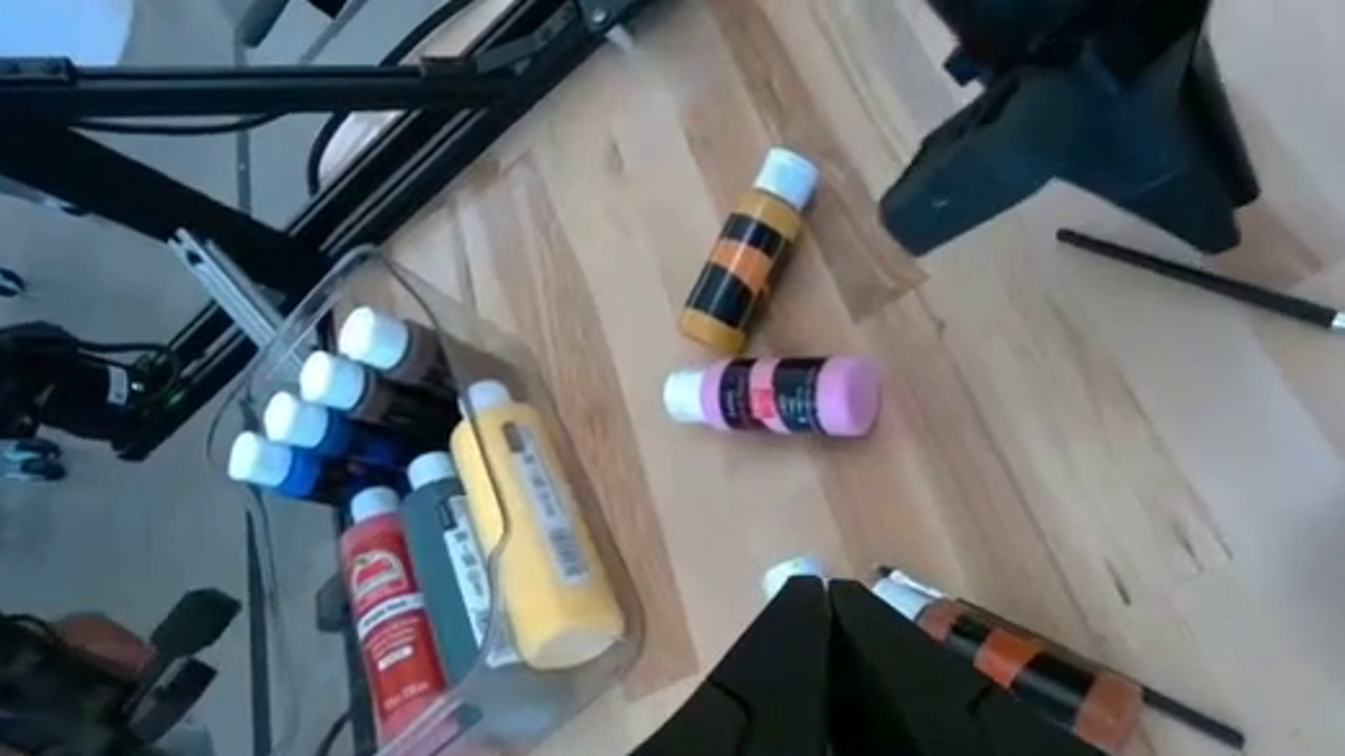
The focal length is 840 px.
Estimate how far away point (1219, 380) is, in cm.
30.1
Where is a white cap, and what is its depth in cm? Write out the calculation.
Location: (329, 375)
Opposite edges: (300, 372), (365, 389)
Apparent size = sqrt((365 - 300)^2 + (389 - 372)^2) = 67 px
Actual size ≈ 3.4 cm
Distance = focal length * actual size / apparent size = 840 * 3.4 / 67 = 42.6 cm
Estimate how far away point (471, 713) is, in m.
0.35
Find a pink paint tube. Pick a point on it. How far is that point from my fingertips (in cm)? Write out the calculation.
Where the fingertips would meet: pixel (827, 611), depth ≈ 10.9 cm
Pink paint tube: pixel (783, 396), depth ≈ 36.1 cm
Ahead = object depth - fingertip depth = 36.1 - 10.9 = 25.2 cm
Right of the fingertips ≈ 0.6 cm
Down from the fingertips ≈ -5.0 cm
Total distance = sqrt(ahead^2 + right^2 + down^2) = sqrt(25.2^2 + 0.6^2 + (-5.0)^2) = 25.7 cm
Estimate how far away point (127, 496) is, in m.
2.61
